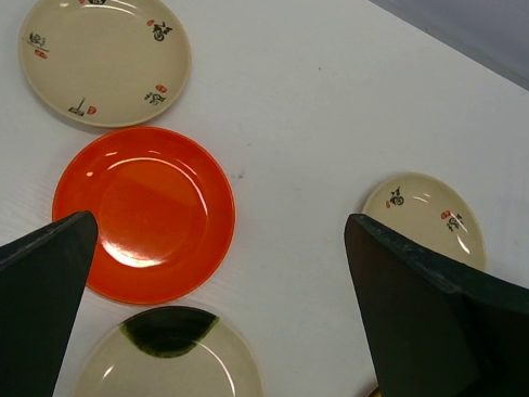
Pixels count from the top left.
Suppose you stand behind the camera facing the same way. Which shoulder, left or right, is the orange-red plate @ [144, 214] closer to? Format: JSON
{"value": "left"}
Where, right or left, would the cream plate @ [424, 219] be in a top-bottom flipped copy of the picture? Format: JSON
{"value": "right"}
